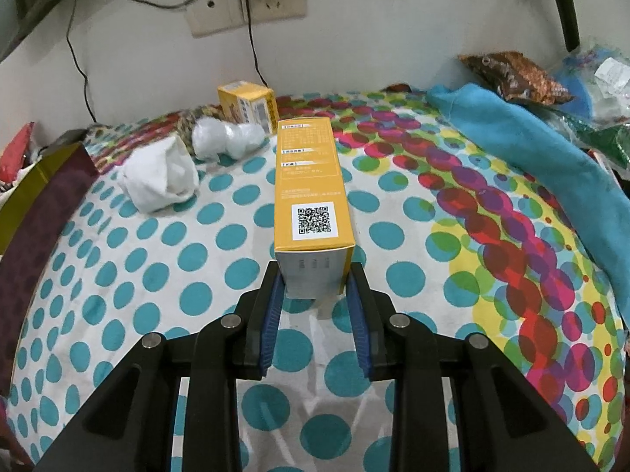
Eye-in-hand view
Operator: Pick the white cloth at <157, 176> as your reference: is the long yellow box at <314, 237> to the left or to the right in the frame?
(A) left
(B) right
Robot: (B)
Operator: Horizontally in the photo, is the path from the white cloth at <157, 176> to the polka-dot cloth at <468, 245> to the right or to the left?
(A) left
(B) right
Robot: (B)
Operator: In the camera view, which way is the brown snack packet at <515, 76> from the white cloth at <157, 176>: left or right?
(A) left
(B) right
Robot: (B)
